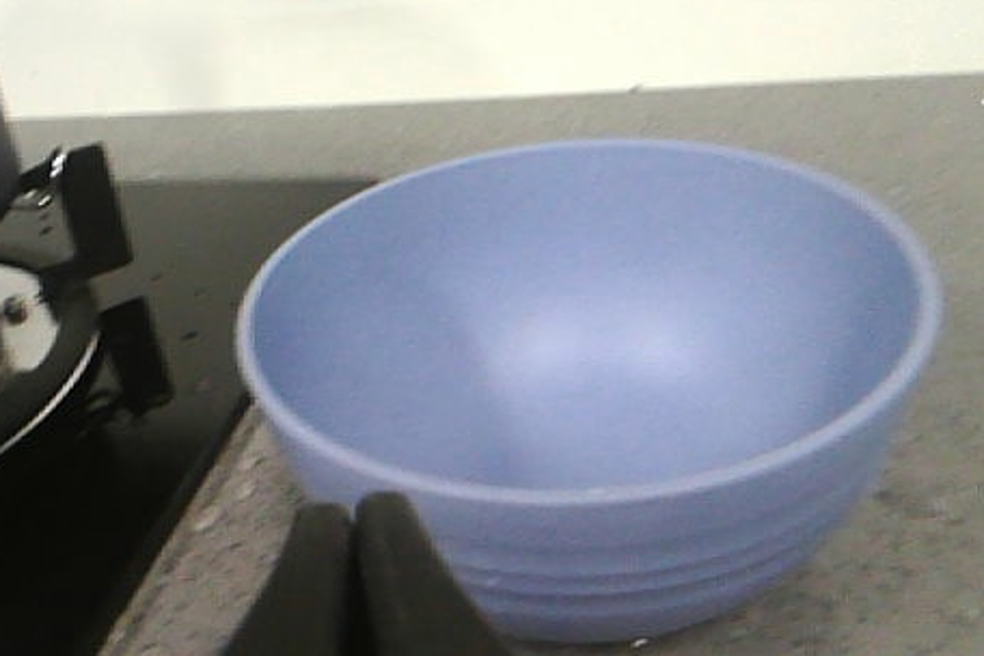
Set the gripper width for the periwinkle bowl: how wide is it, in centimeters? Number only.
12
